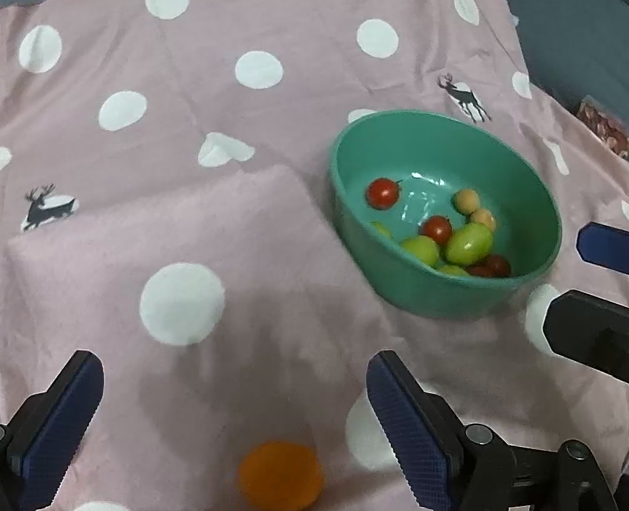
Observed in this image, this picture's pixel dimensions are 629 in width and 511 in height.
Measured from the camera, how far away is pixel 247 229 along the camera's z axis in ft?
1.070

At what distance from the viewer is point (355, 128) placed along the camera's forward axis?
332mm

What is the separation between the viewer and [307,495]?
7.16 inches

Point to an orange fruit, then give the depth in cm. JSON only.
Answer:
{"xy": [280, 475], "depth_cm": 18.3}

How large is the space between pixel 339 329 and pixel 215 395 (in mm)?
98

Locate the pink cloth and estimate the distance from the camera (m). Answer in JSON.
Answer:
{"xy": [178, 148], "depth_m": 0.410}

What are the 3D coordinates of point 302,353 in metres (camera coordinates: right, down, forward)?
(-0.007, 0.069, 0.267)

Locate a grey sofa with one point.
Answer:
(628, 9)

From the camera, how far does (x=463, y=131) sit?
0.363 meters

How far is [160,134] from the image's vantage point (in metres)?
0.427

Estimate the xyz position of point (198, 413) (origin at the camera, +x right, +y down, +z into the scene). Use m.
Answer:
(-0.075, 0.108, 0.237)

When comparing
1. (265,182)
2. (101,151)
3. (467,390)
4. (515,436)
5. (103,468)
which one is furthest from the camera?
(101,151)

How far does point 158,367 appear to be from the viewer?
0.831 ft

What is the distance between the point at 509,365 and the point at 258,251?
229mm

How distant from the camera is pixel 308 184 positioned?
37.8 cm

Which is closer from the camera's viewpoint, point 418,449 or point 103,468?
point 418,449

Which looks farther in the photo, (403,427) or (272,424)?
(272,424)

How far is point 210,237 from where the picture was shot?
32.1 centimetres

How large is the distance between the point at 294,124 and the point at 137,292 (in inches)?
11.27

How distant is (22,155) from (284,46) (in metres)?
0.412

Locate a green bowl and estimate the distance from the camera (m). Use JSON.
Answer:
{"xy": [372, 254], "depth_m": 0.271}
